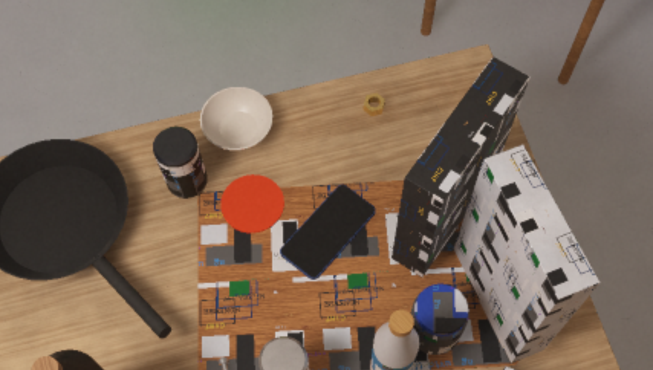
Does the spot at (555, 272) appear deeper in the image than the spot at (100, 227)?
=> No.
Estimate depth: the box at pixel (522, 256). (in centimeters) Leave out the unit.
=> 105
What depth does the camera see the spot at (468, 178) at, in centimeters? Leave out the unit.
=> 115
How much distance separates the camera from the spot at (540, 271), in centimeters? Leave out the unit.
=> 101
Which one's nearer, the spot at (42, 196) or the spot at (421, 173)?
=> spot at (421, 173)
